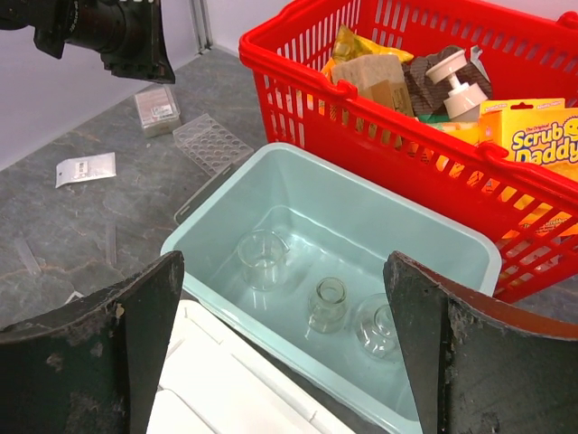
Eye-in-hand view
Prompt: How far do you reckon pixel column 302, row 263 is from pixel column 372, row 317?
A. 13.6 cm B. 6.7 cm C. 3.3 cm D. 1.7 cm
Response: A. 13.6 cm

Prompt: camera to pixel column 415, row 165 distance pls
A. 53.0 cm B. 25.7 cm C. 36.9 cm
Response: C. 36.9 cm

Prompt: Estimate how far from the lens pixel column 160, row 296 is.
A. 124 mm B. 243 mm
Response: A. 124 mm

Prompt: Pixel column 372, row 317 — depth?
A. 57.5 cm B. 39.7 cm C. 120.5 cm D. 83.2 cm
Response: B. 39.7 cm

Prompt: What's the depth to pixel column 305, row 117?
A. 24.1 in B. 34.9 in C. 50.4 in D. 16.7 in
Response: D. 16.7 in

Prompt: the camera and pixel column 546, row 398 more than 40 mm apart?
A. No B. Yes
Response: B. Yes

